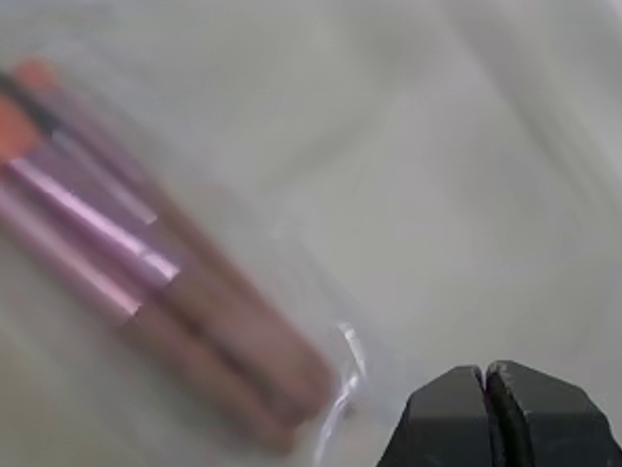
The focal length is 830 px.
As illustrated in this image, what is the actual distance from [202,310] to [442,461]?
132 millimetres

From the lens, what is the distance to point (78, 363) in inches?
6.91

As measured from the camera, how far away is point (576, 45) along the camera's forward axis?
473 mm

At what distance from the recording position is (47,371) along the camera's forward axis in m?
0.170

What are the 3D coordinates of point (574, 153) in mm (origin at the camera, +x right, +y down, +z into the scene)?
(127, -39, 395)

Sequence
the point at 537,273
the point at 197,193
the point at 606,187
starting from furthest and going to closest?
the point at 606,187
the point at 537,273
the point at 197,193

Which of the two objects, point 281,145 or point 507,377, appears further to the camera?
point 281,145

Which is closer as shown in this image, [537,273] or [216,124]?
[216,124]

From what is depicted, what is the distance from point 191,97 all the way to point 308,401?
0.309 feet

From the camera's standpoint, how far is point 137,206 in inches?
7.96

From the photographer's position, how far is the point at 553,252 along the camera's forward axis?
13.00 inches

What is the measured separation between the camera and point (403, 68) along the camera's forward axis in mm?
330

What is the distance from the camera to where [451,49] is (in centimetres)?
36.6

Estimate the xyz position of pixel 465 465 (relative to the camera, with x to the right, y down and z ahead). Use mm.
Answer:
(13, 19, 66)

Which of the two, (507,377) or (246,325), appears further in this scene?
(246,325)

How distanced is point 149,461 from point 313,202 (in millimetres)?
104

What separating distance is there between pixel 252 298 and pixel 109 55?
77 millimetres

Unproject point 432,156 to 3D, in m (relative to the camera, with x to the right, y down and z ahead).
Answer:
(0.046, -0.029, 0.310)

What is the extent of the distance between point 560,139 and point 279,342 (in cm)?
23.6

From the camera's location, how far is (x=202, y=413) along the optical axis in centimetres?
18.6

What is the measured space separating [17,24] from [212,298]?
0.277 ft

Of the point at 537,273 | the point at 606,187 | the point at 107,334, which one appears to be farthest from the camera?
the point at 606,187

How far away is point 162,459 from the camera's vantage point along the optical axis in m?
0.174
